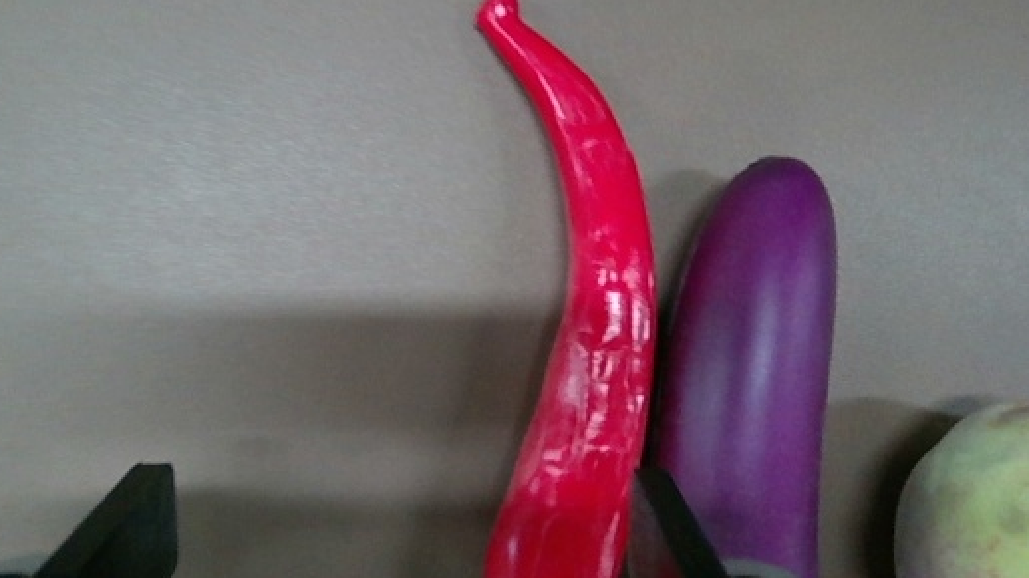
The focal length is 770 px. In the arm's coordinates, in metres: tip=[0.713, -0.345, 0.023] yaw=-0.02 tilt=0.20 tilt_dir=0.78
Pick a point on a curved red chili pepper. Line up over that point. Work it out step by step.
Curved red chili pepper: at (559, 535)
Where the gripper would land: (395, 441)
Gap right in the image ≈ 0.037 m
Gap up in the image ≈ -0.017 m
Image right, in the arm's axes = (cos(yaw), sin(yaw)) = (cos(-0.02), sin(-0.02)) = (1.000, -0.020)
Image up, in the arm's axes = (-sin(yaw), cos(yaw)) = (0.020, 1.000)
Move = gap right × image right + gap up × image up = 0.037 × (1.000, -0.020) + (-0.017) × (0.020, 1.000) = (0.037, -0.018) m
New position = tip + move = (0.713, -0.345) + (0.037, -0.018) = (0.750, -0.363) m
Length of the move = √(0.037² + (-0.018)²) = 0.041 m
Lined up before moving (within 0.02 m)? 0.041 ≥ 0.02, so no
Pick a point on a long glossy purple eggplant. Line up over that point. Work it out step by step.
Long glossy purple eggplant: at (739, 400)
Where the gripper would land: (395, 441)
Gap right in the image ≈ 0.081 m
Gap up in the image ≈ 0.013 m
Image right, in the arm's axes = (cos(yaw), sin(yaw)) = (cos(-0.02), sin(-0.02)) = (1.000, -0.020)
Image up, in the arm's axes = (-sin(yaw), cos(yaw)) = (0.020, 1.000)
Move = gap right × image right + gap up × image up = 0.081 × (1.000, -0.020) + 0.013 × (0.020, 1.000) = (0.081, 0.011) m
New position = tip + move = (0.713, -0.345) + (0.081, 0.011) = (0.794, -0.334) m
Length of the move = √(0.081² + 0.011²) = 0.082 m
Lined up before moving (within 0.02 m)? 0.082 ≥ 0.02, so no
